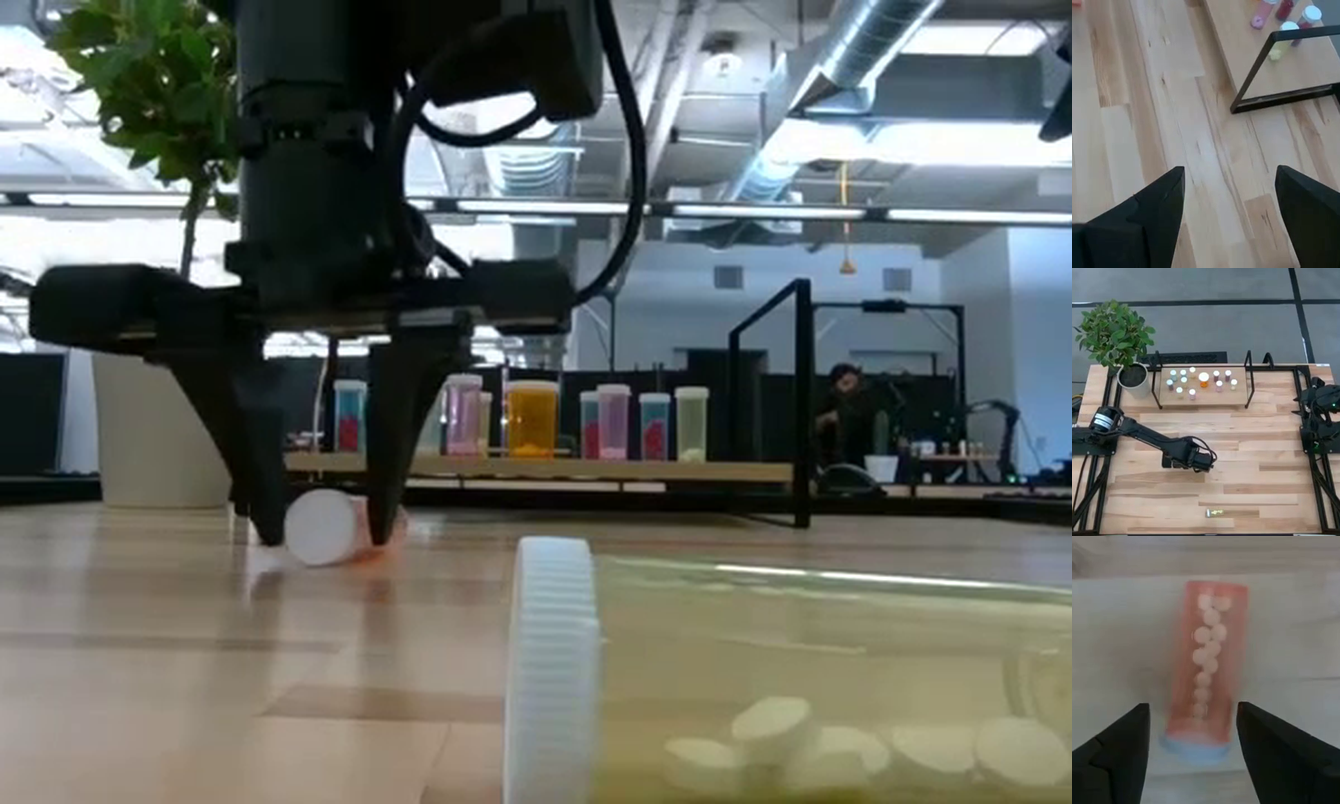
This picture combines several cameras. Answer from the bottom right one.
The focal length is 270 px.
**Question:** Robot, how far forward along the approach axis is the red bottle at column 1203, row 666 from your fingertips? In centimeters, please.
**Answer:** Something like 0.7 centimeters.

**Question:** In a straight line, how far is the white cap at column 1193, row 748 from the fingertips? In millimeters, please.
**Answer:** That's about 19 millimeters.

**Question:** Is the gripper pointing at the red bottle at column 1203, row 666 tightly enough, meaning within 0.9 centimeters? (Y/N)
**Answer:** N

